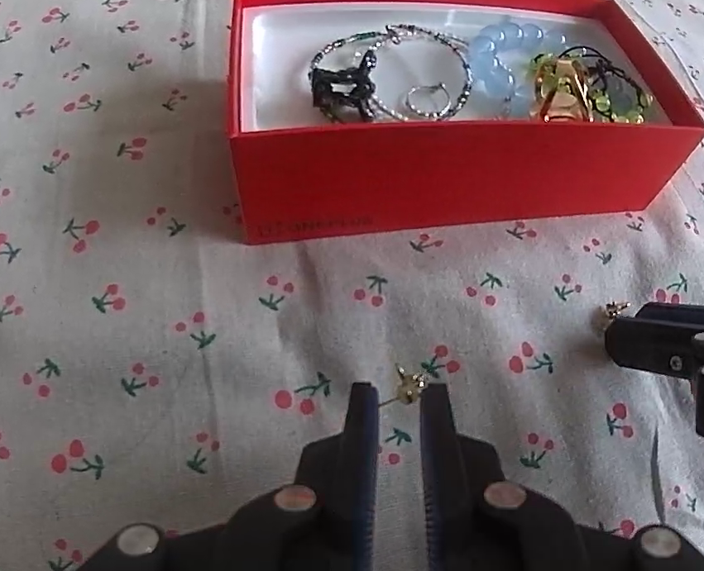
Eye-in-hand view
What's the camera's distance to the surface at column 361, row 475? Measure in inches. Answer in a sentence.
The camera is separated from the surface at column 361, row 475 by 3.3 inches.

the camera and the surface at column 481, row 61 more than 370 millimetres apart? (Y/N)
N.

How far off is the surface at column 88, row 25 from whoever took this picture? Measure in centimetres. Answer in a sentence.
The distance between the lens and the surface at column 88, row 25 is 21.7 centimetres.

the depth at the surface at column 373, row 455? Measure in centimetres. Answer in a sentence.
The surface at column 373, row 455 lies at roughly 9.2 centimetres from the camera.

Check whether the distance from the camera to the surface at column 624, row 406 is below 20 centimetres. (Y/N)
Y.

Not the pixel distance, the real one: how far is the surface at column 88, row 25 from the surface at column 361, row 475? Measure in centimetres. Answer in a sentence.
From the surface at column 88, row 25 to the surface at column 361, row 475 it is 25.7 centimetres.

